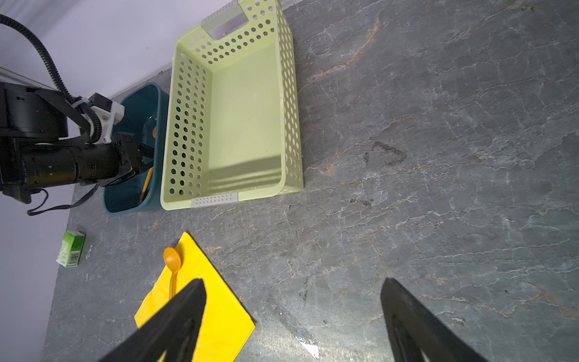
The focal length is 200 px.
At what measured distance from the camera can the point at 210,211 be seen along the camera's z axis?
370 mm

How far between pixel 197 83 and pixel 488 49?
44.3 cm

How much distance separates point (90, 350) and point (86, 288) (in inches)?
4.96

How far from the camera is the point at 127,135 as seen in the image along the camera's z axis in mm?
348

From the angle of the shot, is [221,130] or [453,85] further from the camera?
[221,130]

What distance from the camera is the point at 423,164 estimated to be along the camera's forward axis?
0.244 m

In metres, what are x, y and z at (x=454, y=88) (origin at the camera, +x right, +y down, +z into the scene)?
(0.196, -0.098, 0.245)

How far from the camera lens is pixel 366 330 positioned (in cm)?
23.7

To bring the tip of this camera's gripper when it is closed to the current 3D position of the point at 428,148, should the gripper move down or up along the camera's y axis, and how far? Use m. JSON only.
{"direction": "up", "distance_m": 0.080}

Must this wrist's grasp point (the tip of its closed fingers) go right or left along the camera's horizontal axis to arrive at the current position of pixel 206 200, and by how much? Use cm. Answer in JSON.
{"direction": "left", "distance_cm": 11.1}

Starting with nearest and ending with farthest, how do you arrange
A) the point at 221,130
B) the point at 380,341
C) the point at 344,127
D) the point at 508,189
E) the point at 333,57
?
the point at 508,189 < the point at 380,341 < the point at 344,127 < the point at 333,57 < the point at 221,130

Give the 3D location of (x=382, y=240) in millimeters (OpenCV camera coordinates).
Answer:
(110, 75, 247)

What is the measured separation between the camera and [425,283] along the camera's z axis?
22.3cm

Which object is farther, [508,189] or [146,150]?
[146,150]

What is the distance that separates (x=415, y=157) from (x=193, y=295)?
10.28 inches

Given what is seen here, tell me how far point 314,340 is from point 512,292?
0.708 ft

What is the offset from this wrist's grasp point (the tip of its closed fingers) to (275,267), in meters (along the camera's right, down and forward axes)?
(-0.024, 0.078, 0.204)

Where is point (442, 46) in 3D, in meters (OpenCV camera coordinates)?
(0.192, -0.153, 0.259)

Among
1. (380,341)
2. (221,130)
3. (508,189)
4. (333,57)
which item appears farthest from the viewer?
(221,130)

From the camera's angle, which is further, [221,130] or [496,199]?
[221,130]

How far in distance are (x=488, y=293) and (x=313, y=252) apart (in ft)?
0.601

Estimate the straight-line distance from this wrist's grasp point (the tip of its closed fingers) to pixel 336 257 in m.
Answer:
0.188

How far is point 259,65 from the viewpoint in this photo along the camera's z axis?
37.8cm

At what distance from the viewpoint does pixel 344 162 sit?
284 mm

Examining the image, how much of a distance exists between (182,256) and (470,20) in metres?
0.547

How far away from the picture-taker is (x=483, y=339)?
0.645ft

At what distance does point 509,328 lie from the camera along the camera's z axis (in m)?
0.191
